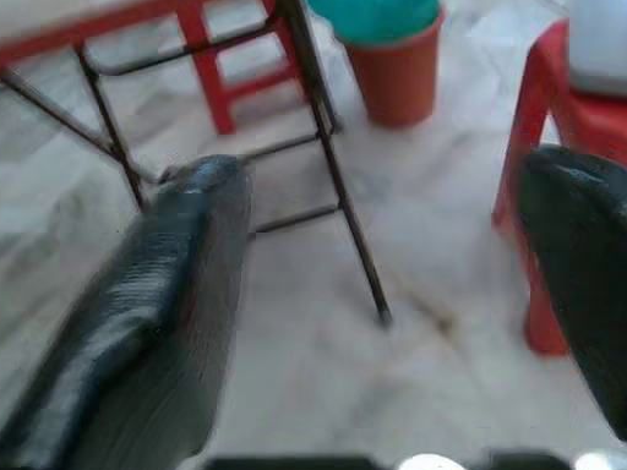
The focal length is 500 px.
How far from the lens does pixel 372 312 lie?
3.297 feet

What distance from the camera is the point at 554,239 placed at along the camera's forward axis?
83mm

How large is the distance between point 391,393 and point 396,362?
5.8 cm

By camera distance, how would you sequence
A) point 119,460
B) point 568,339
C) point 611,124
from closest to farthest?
point 119,460
point 568,339
point 611,124

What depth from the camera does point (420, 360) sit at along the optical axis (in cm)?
92.1

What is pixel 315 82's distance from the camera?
89.3cm

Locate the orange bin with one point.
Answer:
(393, 72)

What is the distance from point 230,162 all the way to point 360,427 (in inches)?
33.42

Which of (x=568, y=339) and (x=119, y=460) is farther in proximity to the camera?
(x=568, y=339)

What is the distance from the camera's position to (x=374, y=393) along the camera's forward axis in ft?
2.955

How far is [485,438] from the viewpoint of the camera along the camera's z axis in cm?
81.1

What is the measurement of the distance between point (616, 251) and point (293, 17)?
84.3 cm

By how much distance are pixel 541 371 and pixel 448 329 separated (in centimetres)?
17.2

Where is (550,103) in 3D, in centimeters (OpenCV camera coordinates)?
(33.6, -18.8, 69.1)

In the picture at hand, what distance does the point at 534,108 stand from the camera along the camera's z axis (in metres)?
0.768

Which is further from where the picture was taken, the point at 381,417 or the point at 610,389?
the point at 381,417

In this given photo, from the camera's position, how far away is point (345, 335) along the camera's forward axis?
0.986 meters

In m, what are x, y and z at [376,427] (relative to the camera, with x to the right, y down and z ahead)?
(0.105, 0.324, 0.859)
